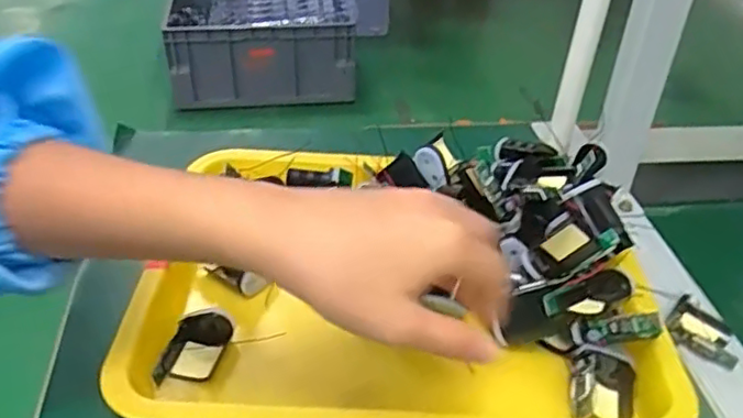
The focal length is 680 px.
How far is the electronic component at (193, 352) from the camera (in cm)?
41.6
